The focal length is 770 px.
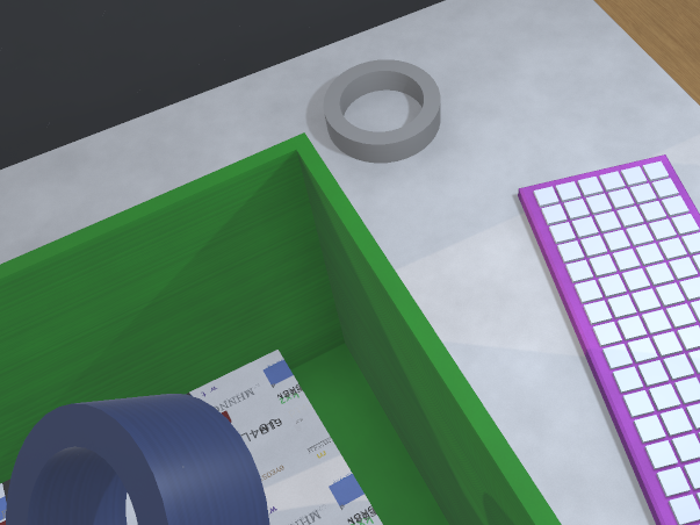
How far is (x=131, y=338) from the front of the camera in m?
0.461

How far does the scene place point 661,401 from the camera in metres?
0.515

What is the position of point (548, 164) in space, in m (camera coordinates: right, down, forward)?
(0.173, -0.086, 0.664)

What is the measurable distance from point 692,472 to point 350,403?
0.238 m

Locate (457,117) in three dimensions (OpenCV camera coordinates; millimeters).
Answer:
(99, -133, 705)

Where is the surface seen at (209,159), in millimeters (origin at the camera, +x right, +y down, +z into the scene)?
(-127, -93, 709)

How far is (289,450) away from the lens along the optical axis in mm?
400

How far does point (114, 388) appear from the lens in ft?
1.608

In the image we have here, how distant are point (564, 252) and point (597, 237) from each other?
0.030 m

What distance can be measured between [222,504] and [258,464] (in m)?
0.110

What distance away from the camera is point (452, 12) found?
0.787m

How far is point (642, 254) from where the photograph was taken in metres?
0.582

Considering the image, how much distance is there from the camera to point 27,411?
46.7cm

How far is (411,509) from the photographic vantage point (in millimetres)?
508

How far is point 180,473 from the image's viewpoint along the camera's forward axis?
28.2cm
